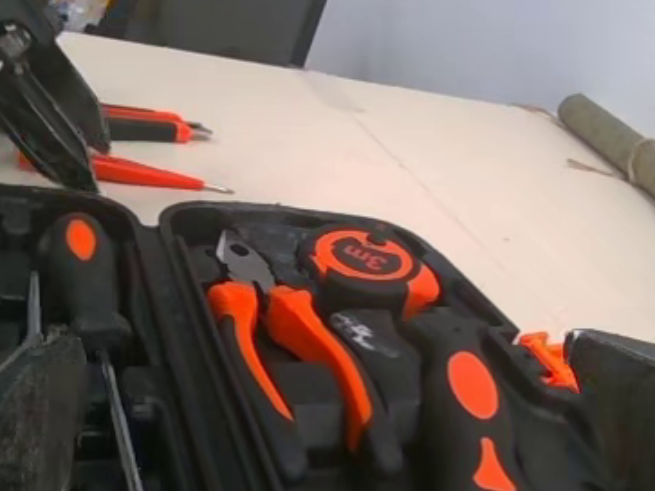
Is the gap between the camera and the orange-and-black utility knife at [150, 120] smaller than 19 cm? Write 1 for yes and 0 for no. 0
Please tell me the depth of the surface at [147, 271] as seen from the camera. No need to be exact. 27 cm
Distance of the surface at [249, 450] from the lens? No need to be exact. 20 cm
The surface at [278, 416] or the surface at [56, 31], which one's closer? the surface at [278, 416]
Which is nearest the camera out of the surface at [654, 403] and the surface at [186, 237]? the surface at [654, 403]
